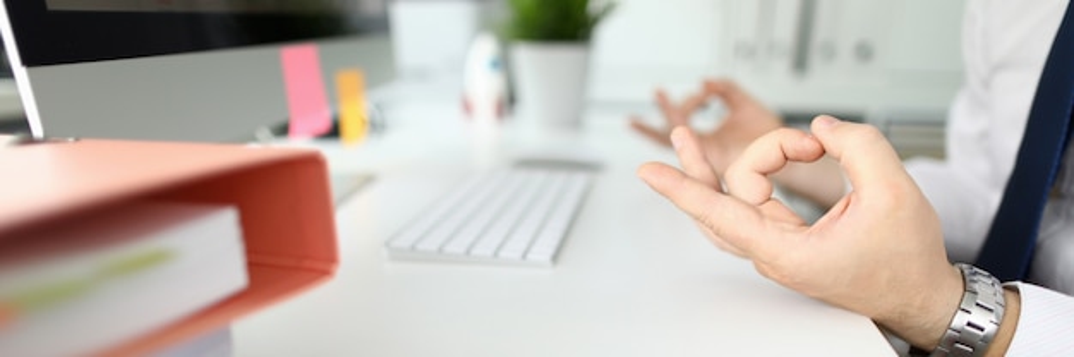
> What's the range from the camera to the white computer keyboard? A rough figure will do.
Approx. 57 centimeters
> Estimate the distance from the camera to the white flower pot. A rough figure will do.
Approx. 104 centimeters
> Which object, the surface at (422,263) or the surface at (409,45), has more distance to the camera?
The surface at (409,45)
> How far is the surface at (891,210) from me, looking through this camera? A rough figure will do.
Approx. 39 centimeters
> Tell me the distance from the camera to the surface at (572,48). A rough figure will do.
Approx. 101 centimeters
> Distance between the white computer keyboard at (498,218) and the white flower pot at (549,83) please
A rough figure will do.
Approx. 50 centimeters
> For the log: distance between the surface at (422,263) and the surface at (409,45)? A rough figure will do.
Approx. 81 centimeters
